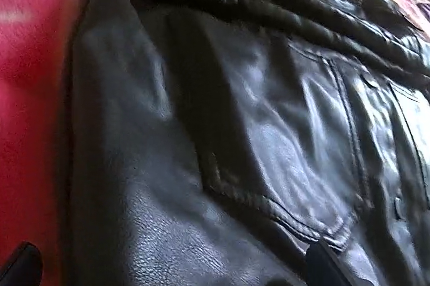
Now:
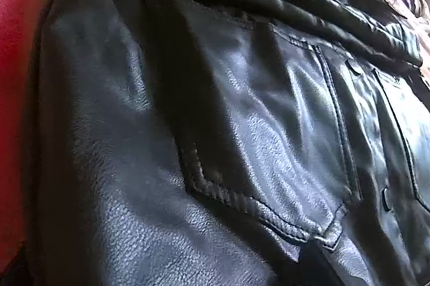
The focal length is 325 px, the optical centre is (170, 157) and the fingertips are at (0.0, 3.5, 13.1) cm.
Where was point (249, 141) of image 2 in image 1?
[263, 147]
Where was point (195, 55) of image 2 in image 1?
[214, 67]
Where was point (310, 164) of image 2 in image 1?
[322, 171]
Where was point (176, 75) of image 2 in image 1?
[196, 86]
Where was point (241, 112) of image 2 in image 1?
[256, 120]
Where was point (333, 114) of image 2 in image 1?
[346, 125]
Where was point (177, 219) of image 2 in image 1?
[194, 212]
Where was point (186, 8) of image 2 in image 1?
[206, 24]
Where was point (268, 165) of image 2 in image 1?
[281, 169]
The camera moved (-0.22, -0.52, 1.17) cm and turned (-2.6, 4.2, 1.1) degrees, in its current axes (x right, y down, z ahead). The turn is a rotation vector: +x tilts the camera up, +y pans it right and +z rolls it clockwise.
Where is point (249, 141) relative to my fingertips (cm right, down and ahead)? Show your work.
Same point in image 1: (263, 147)
Lens distortion: small
Without the rotation = (263, 147) rotated by (2.6, -4.2, -1.1) degrees = (238, 131)
Parallax in x = 238 - 249 = -11 px
Pixels from centre = 238 - 170 = 68 px
Depth = (focal length * move right - pixels from centre * move ahead) / parallax = (325 * (-0.22) - 68 * 1.17) / (-11) = (-71.5 - 79.56) / (-11) = -151.06 / (-11) = 13.7 cm
Right of the camera = (x - centre x) * depth / focal length = (249 - 170) * 13.7 / 325 = 3.3 cm
Down from the camera = (y - centre y) * depth / focal length = (141 - 157) * 13.7 / 325 = -0.7 cm
Offset = (right, down, depth) - fingertips = (3.3, -0.7, 13.7) - (0.0, 3.5, 13.1) = (3.3, -4.2, 0.6) cm
Between the fingers? no
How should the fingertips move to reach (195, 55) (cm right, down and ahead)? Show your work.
Same point in image 1: (214, 67)
Lens distortion: small
Without the rotation = (214, 67) rotated by (2.6, -4.2, -1.1) degrees = (188, 51)
Parallax in x = 188 - 195 = -7 px, too small to triangulate
Depth by eye: about 14.7 cm
Right of the camera: about 1.2 cm
Down from the camera: about -4.8 cm
Offset = (right, down, depth) - fingertips = (1.2, -4.8, 14.7) - (0.0, 3.5, 13.1) = (1.2, -8.3, 1.6) cm
Between the fingers? no
